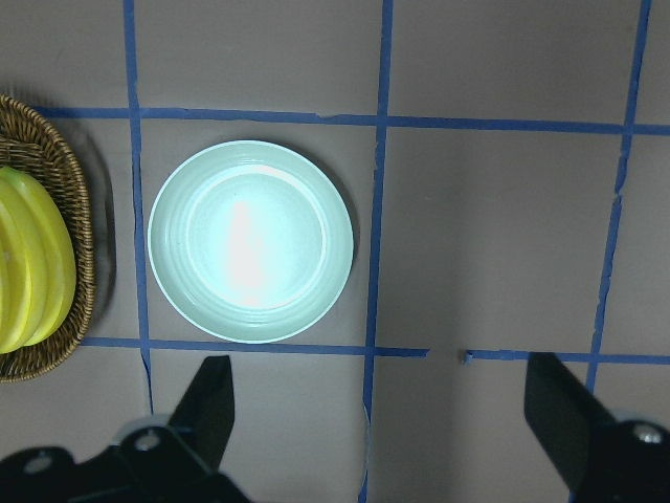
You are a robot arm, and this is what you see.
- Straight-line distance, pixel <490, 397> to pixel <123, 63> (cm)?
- 50.2 centimetres
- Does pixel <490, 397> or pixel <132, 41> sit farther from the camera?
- Pixel <490, 397>
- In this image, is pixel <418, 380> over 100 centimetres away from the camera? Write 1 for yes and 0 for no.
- 0
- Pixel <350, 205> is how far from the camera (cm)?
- 48.7 centimetres
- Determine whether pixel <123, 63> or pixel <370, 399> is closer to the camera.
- Pixel <123, 63>
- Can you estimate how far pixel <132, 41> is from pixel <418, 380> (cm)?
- 44.1 centimetres
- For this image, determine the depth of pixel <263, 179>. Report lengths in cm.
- 47.3 centimetres
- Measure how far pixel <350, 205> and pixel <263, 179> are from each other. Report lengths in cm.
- 8.9 centimetres
